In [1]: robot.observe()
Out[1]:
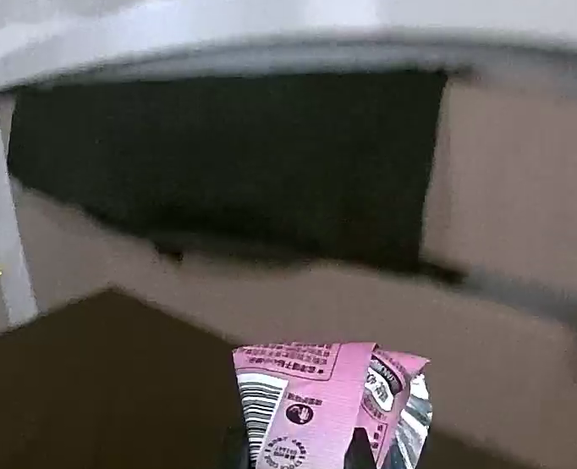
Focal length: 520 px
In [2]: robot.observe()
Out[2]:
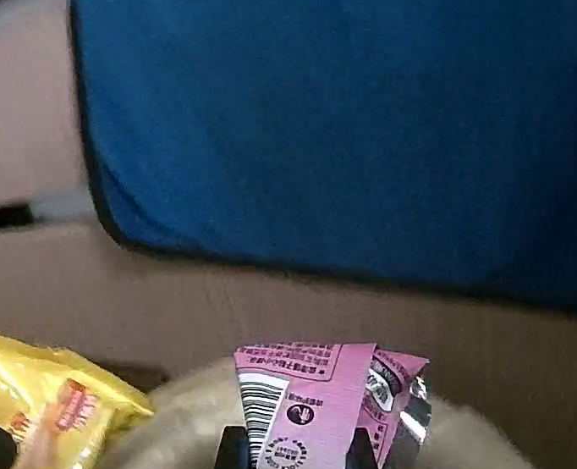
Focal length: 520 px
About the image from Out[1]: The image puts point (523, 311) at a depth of 330 millimeters.
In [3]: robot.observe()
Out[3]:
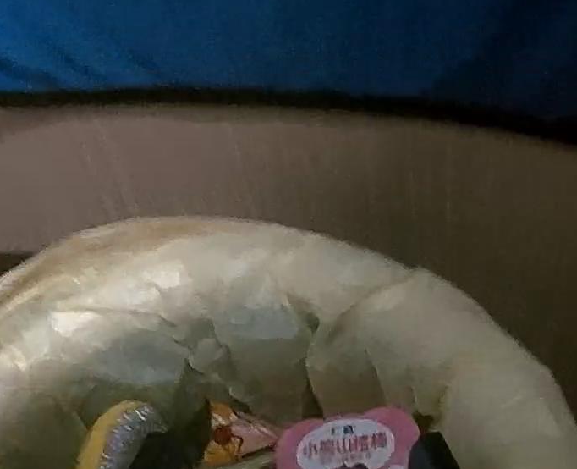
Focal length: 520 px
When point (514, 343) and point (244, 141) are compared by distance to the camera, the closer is point (514, 343).
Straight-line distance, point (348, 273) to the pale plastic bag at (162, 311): 71 millimeters.
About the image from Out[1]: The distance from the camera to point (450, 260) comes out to 351 millimeters.
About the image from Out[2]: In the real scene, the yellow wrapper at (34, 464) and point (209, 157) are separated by 183 millimeters, point to point.
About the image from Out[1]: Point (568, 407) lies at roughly 311 millimeters from the camera.
